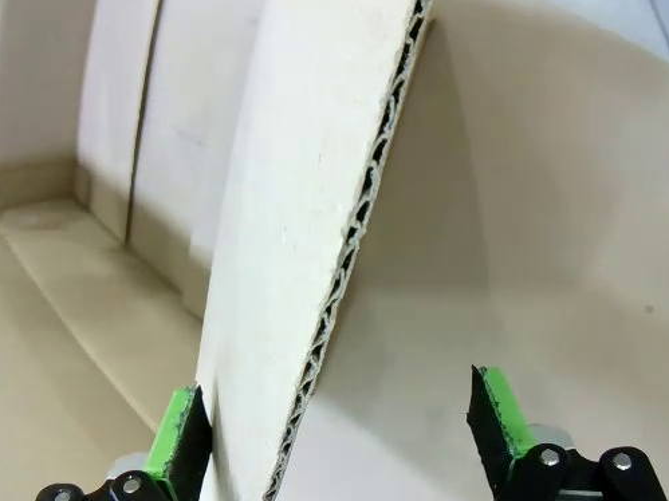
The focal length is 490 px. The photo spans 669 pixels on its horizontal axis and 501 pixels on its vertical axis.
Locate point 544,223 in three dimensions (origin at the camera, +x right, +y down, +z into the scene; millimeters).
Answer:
(93, -13, 203)

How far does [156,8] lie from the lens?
0.335m

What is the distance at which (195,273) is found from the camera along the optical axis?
0.357m

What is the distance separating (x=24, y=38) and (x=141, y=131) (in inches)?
6.20

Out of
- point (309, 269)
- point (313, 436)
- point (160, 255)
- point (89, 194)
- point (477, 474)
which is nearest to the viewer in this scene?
point (309, 269)

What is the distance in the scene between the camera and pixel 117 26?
1.231 feet

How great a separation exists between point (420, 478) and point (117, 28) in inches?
16.92

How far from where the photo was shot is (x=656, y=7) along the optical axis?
15.2 centimetres

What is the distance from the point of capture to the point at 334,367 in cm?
29.6

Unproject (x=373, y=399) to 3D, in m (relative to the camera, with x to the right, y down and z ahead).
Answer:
(0.024, 0.089, 0.282)

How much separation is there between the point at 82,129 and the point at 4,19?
147mm

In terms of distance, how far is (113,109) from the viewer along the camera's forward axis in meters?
0.399

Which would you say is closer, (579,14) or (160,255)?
(579,14)

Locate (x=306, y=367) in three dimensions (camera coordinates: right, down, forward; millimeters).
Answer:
(-6, 25, 103)

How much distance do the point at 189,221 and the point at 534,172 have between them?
0.813 ft

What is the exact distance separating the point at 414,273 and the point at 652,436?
0.146m

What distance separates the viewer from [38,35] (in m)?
0.363

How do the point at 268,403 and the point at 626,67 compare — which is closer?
the point at 268,403

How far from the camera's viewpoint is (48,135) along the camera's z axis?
1.388 ft

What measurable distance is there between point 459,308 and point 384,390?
0.241 ft

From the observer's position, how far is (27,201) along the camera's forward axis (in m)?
0.430

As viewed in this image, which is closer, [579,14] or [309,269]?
[309,269]

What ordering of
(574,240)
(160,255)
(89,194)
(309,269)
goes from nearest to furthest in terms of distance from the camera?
(309,269), (574,240), (160,255), (89,194)
